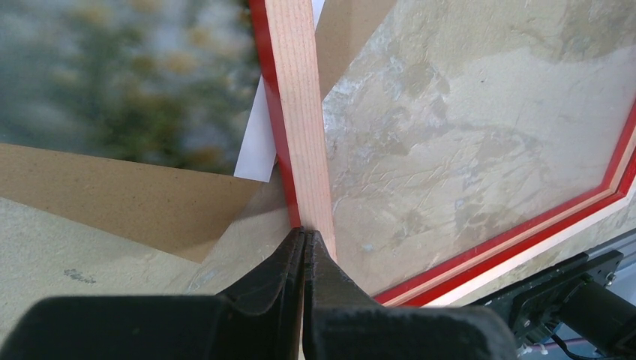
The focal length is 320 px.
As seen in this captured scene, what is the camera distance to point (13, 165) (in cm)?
10.8

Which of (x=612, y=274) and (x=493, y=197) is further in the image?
(x=612, y=274)

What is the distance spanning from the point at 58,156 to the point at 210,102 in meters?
0.055

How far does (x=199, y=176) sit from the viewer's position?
5.37 inches

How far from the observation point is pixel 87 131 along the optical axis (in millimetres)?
111

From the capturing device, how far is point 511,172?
0.785 feet

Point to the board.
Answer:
[112,195]

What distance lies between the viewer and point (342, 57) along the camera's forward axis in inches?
5.64

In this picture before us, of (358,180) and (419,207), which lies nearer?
(358,180)

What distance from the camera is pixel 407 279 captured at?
0.242 m

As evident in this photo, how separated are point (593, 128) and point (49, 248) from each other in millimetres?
365

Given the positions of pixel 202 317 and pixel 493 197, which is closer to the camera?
pixel 202 317

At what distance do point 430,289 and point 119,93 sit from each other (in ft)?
0.793

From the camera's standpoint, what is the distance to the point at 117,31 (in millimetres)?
103

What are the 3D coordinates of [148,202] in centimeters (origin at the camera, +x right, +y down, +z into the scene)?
(-7.2, 0.8, 13.3)

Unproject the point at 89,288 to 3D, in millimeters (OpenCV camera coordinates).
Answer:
(-103, 46, 140)

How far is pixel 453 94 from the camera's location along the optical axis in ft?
0.594

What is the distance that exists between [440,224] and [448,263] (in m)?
0.046
